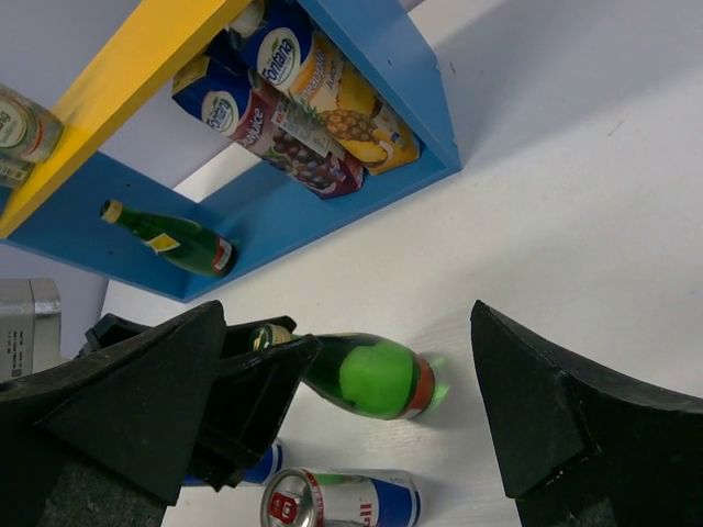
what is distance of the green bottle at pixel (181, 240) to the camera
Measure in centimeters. 58.4
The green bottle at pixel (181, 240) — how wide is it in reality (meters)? 0.055
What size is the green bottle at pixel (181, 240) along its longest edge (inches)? 7.3
